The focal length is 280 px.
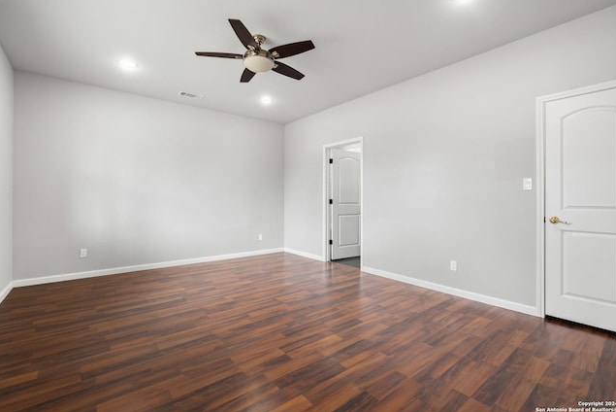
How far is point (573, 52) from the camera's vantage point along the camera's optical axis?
8.51 feet

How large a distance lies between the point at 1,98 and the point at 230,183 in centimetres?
313

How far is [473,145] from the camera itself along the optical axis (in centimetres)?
325

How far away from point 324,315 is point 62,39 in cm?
392

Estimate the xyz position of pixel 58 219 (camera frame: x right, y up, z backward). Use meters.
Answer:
(-3.47, -0.18, -3.96)

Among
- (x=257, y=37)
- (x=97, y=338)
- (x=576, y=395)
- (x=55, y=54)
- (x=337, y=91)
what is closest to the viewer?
(x=576, y=395)

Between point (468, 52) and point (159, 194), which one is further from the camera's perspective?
point (159, 194)

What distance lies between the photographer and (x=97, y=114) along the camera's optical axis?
423cm

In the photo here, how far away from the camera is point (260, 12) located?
2521 millimetres

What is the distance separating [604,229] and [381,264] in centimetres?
243

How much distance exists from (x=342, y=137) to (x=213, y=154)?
242cm

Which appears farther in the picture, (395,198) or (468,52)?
(395,198)

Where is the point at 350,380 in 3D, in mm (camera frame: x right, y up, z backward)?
(269, -1095, -1788)

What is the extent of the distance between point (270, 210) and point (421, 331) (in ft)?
13.7

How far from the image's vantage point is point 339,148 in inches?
213

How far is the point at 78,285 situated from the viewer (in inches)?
150

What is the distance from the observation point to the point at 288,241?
6225 millimetres

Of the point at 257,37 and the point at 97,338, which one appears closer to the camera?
the point at 97,338

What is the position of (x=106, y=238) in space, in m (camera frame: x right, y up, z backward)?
(-3.05, -0.49, -4.30)

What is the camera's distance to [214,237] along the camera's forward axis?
535 centimetres

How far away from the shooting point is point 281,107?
512 centimetres

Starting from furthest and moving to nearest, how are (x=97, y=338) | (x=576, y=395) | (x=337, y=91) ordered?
(x=337, y=91) > (x=97, y=338) > (x=576, y=395)

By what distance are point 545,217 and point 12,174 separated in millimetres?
6182
